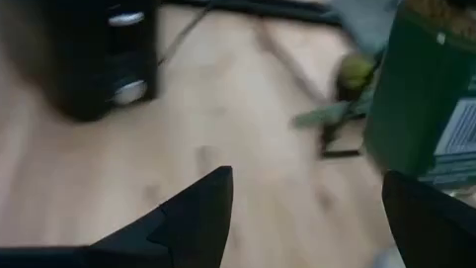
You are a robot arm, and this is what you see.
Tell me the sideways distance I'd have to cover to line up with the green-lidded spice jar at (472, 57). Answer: Right 0.046 m.
